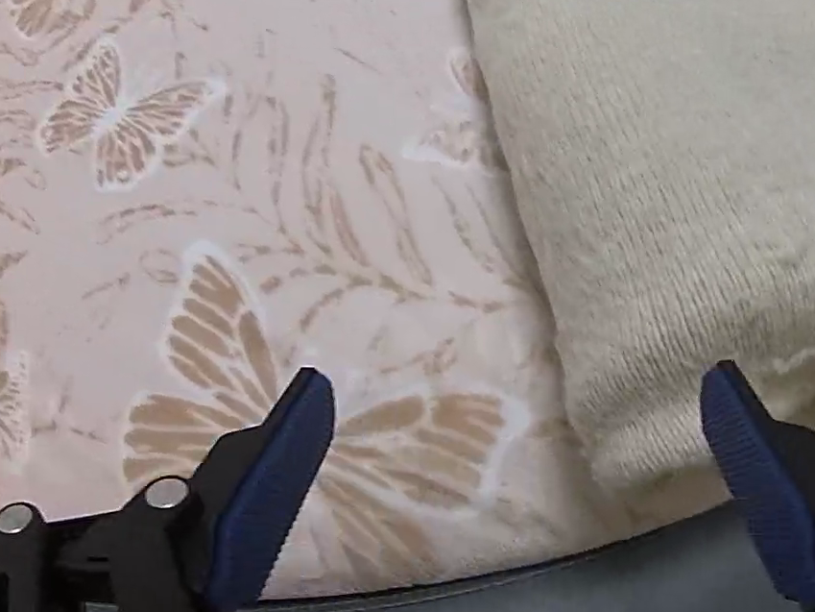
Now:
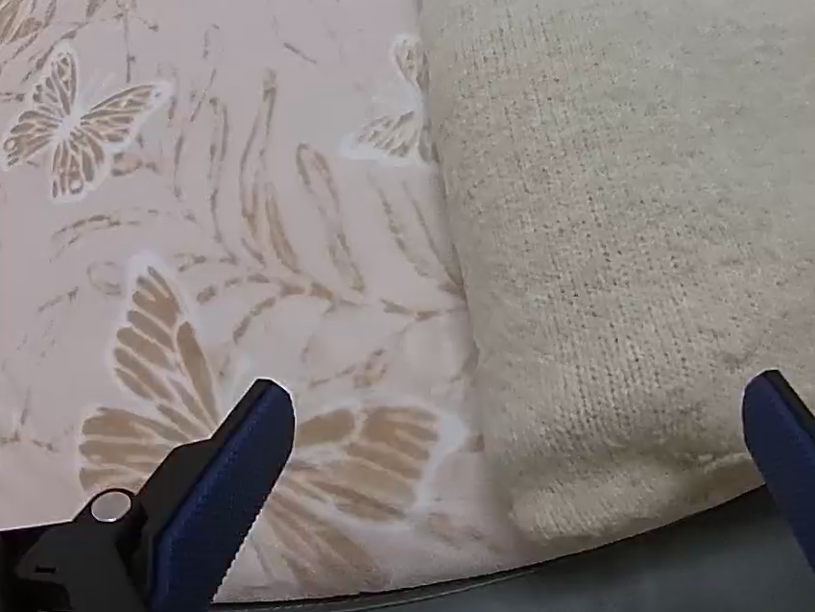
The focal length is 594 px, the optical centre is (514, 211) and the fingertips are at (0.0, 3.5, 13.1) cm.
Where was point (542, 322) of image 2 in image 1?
[614, 311]
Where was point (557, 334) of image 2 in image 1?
[628, 323]
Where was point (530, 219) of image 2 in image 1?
[596, 217]
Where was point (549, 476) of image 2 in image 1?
[632, 451]
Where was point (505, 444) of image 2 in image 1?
[584, 424]
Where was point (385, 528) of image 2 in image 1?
[450, 515]
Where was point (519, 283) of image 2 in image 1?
[590, 276]
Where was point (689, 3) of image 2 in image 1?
[733, 28]
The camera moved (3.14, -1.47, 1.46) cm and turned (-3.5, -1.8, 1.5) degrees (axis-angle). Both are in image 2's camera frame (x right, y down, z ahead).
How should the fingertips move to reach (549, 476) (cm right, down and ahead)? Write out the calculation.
Match in image 1: (632, 451)
Lens distortion: noticeable, but triangulation still works here
With the camera's turn undone = (632, 451) rotated by (3.5, 1.8, -1.5) degrees = (654, 408)
Shift in x = 654 − 549 = 105 px
Pixels from centre = 654 − 514 = 140 px
Depth = (focal length × move right − pixels from centre × move ahead) ÷ shift = (594 × 3.14 − 140 × 1.46) ÷ 105 = (1865.16 − 204.4) ÷ 105 = 1660.76 ÷ 105 = 15.8 cm
Right of the camera ≈ 1.0 cm
Down from the camera ≈ 7.6 cm
From the fingertips = (right, down, depth) − fingertips = (1.0, 7.6, 15.8) − (0.0, 3.5, 13.1) = (1.0, 4.1, 2.7) cm
Would the fingertips close on that exact spot? no
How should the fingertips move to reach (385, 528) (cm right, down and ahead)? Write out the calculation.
Match in image 1: (450, 515)
Lens distortion: too large to triangulate
Estimated depth ≈ 18.3 cm
Right of the camera ≈ -4.5 cm
Down from the camera ≈ 11.1 cm
From the fingertips = (right, down, depth) − fingertips = (-4.5, 11.1, 18.3) − (0.0, 3.5, 13.1) = (-4.5, 7.6, 5.2) cm
Would the fingertips close on that exact spot? no
